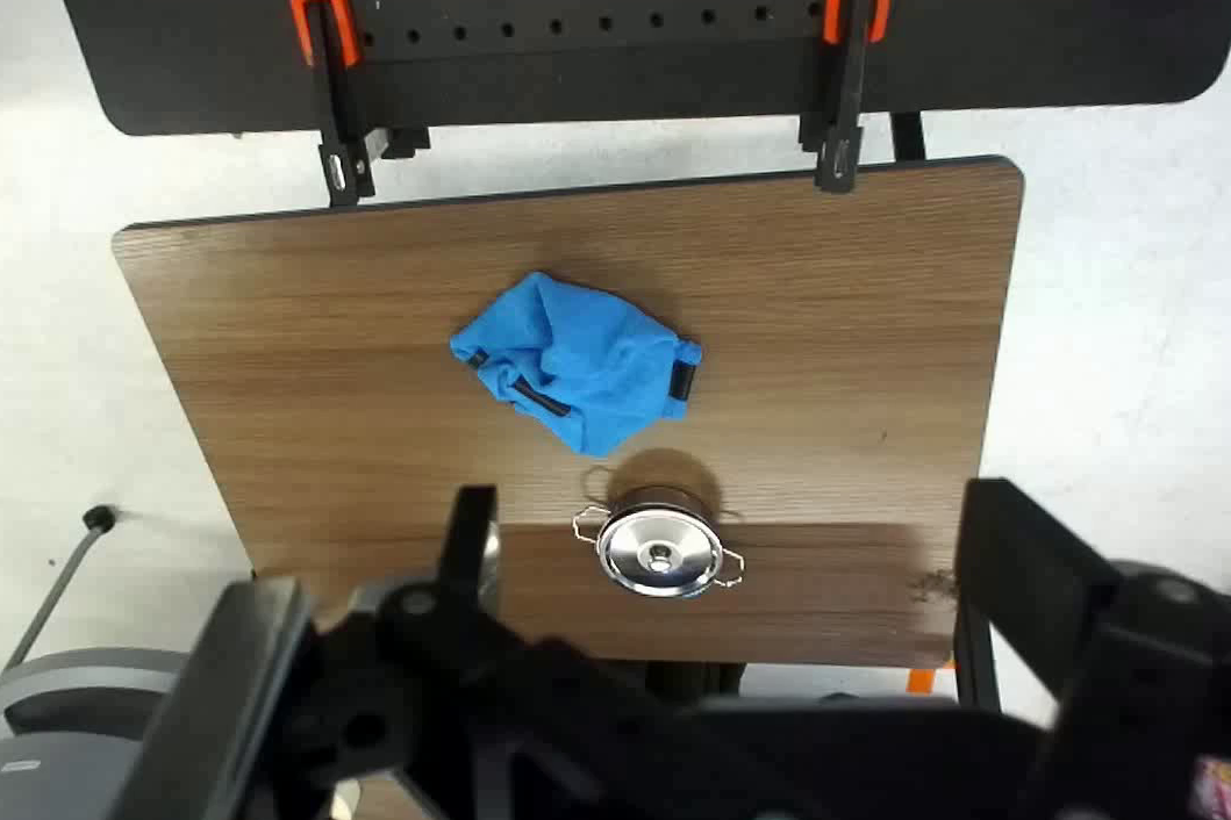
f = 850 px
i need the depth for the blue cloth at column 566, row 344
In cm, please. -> 56.3 centimeters
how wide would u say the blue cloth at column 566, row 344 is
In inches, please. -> 4.1 inches
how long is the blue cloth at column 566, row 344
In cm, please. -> 15.5 centimeters
